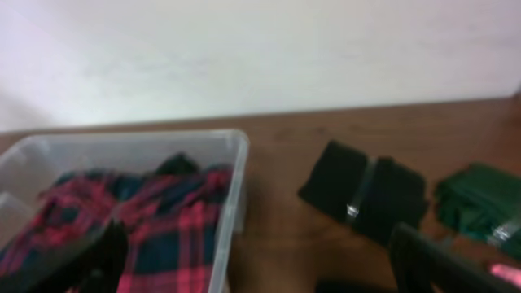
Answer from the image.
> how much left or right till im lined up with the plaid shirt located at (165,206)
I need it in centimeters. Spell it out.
left: twelve centimetres
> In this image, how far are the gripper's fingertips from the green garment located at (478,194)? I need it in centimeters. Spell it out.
forty centimetres
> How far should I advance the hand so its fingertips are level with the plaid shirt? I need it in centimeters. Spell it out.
twenty centimetres
